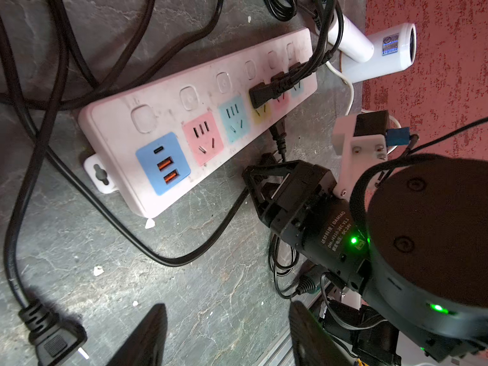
After turning this image a quarter turn counterclockwise, is the plug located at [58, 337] below or above the power strip?
Answer:
Below
If the plug were pushed directly away from the power strip, would it move to the left or right in the image?
Answer:
Left
